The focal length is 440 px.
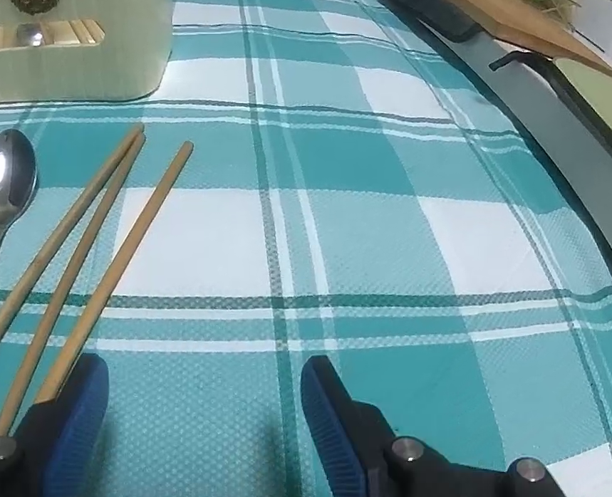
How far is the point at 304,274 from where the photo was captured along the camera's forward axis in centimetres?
21.4

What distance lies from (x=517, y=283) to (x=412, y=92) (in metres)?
0.21

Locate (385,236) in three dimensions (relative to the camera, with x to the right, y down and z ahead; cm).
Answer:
(4.5, -0.7, 24.3)

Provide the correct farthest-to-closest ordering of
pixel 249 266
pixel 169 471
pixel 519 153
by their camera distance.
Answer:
pixel 519 153 → pixel 249 266 → pixel 169 471

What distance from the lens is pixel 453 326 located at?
0.21m

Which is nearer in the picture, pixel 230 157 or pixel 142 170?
pixel 142 170

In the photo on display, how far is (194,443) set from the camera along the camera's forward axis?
0.485 ft

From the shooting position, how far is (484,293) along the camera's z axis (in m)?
0.23

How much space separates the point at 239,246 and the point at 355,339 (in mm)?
74

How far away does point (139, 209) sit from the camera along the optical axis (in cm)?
22.0

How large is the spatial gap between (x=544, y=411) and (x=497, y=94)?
0.32m

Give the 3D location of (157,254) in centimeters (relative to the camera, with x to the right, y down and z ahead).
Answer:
(-7.1, 0.3, 20.4)

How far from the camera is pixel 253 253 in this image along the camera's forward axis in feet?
0.71

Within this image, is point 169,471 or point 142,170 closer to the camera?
point 169,471

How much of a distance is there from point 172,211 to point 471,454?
191 mm

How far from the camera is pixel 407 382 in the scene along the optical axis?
18.5 cm

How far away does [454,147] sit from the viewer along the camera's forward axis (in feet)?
1.08
